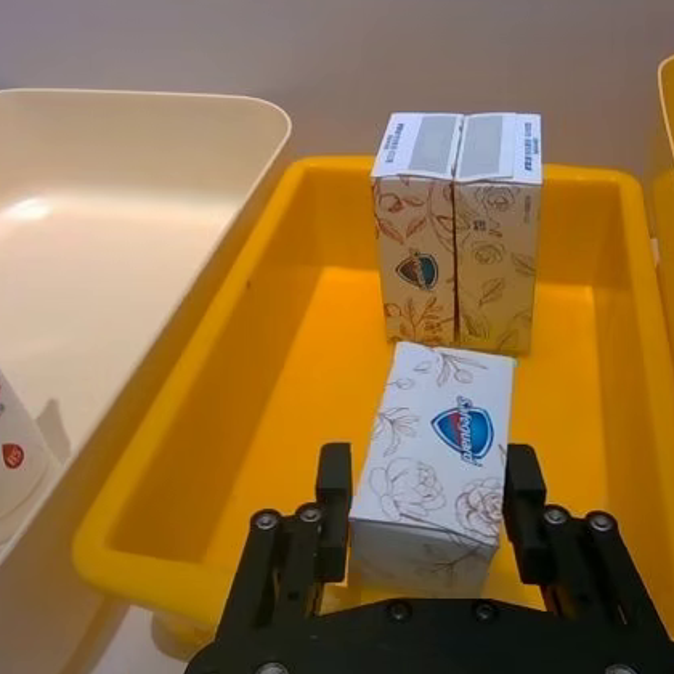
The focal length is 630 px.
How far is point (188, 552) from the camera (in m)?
0.236
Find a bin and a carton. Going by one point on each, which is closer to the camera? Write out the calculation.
Bin: at (278, 374), depth ≈ 31.6 cm
Carton: at (499, 177), depth ≈ 25.2 cm
Comparison: 25.2 < 31.6
Closer to the camera: carton
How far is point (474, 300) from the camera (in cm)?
29.7
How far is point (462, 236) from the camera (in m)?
0.272
